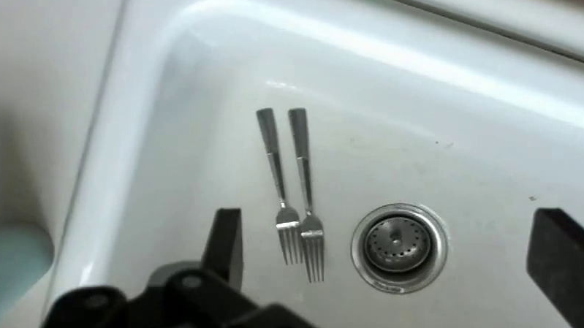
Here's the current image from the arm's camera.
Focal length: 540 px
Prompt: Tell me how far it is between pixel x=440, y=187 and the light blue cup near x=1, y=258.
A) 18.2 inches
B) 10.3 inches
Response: A

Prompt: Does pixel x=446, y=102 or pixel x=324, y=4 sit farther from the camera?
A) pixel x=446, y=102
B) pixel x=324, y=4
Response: A

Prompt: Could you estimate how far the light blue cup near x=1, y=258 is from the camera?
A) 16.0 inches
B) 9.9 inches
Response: A

